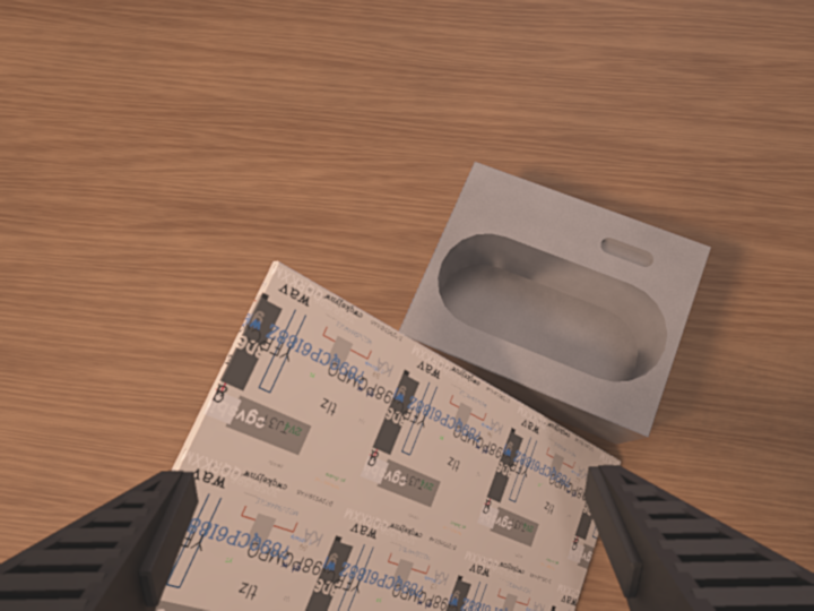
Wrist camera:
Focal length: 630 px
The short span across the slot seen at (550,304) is 0.05 m.
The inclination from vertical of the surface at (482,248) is 0°.
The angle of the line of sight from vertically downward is 16°.
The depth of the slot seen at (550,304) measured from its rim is 0.05 m.
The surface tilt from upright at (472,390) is 48°.
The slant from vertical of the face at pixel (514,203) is 90°.
